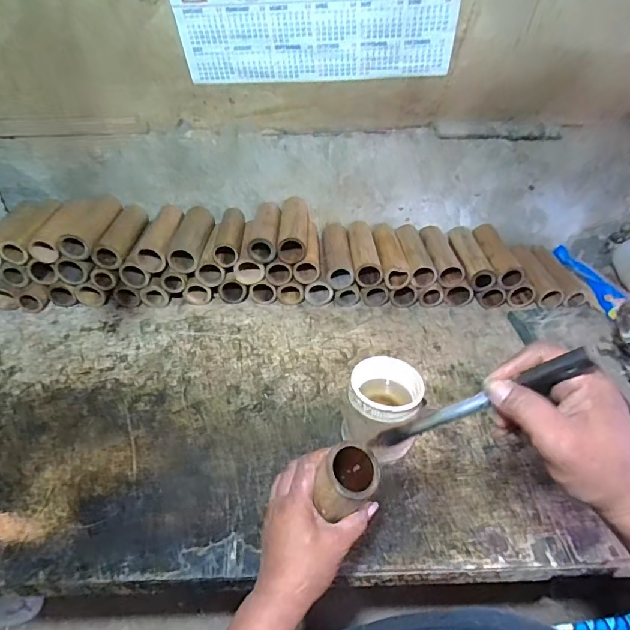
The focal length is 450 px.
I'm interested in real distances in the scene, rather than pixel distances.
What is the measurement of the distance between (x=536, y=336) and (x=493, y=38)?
530 millimetres

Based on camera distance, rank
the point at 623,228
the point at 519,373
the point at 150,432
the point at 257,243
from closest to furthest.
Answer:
the point at 519,373 → the point at 150,432 → the point at 257,243 → the point at 623,228

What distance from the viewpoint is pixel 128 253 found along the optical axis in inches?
33.37

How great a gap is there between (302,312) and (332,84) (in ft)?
1.429

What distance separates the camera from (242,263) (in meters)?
0.859

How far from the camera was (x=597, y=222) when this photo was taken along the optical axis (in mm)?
1019

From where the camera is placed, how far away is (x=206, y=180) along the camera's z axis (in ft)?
3.078

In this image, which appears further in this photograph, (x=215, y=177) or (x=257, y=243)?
(x=215, y=177)

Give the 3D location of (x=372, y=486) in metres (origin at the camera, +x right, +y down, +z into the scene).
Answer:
(0.053, 0.160, 0.417)

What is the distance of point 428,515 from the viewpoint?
578mm

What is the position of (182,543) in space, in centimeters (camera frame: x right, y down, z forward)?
(-16.4, 28.4, 55.5)

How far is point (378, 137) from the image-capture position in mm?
903

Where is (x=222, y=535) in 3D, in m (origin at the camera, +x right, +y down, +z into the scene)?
(-0.116, 0.277, 0.562)

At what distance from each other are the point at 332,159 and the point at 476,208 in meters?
0.337

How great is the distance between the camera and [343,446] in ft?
1.444

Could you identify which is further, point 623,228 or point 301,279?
point 623,228

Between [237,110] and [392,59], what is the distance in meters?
0.314

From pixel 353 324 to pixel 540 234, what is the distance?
515 millimetres

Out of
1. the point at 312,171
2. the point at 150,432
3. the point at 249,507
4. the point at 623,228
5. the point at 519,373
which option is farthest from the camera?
the point at 623,228

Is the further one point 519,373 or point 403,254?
point 403,254

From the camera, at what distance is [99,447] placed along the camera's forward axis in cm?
65.9

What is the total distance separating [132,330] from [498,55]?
82.7 cm

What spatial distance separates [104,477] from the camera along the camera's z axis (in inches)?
24.47
